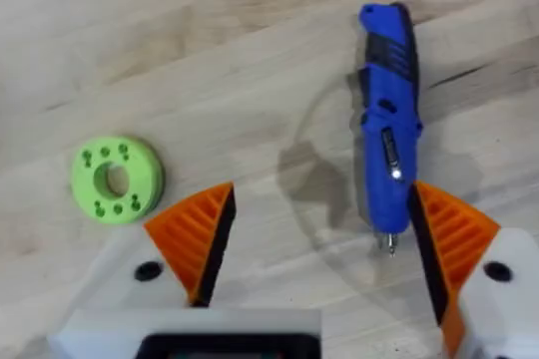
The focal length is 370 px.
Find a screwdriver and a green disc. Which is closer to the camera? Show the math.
Screwdriver: at (390, 119), depth ≈ 31.5 cm
Green disc: at (117, 179), depth ≈ 38.0 cm
Depths: 31.5 < 38.0
Answer: screwdriver
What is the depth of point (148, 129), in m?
0.375
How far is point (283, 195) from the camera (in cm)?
37.1
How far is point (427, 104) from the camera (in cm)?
35.1
